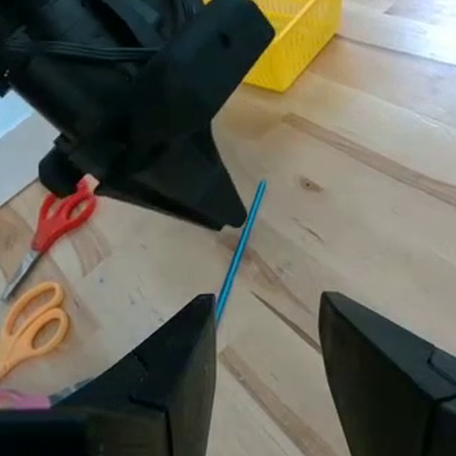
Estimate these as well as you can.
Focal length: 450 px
[INFO] measured fingertip distance to the thin teal stick: 9 inches
[INFO] gripper-frame vertical shift to the yellow basket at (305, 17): Up 4 inches
[INFO] the yellow basket along-axis offset from fingertips: 11 inches
[INFO] lateral correction for the yellow basket: Right
